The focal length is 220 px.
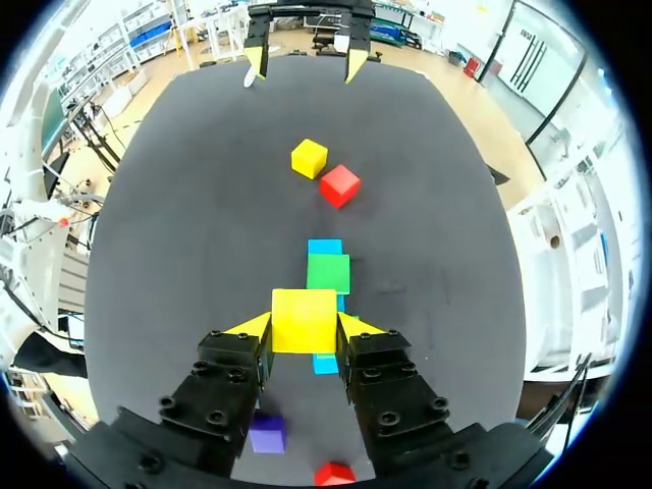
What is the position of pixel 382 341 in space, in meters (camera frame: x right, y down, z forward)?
(0.028, 0.042, 0.076)

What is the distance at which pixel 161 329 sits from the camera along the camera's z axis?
17.6cm

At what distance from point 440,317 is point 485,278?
0.094 meters

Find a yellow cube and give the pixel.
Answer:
(303, 319)

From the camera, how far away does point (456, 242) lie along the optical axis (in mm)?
229

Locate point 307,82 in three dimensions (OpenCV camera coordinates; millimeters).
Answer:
(-10, -297, 334)

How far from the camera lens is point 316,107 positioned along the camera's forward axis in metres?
0.302

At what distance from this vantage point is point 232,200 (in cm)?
23.4

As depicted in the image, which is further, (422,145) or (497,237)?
(422,145)

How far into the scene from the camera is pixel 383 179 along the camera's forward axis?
0.836 feet

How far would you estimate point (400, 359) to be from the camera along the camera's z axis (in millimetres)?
69

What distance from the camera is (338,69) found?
36.1 centimetres

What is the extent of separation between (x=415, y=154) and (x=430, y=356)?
0.886 ft

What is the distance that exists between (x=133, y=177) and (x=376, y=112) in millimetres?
411

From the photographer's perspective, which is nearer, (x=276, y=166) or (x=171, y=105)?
(x=276, y=166)

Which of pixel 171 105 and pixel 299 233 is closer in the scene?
pixel 299 233

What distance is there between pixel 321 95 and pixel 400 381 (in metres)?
0.395

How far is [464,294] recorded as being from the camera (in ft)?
0.672
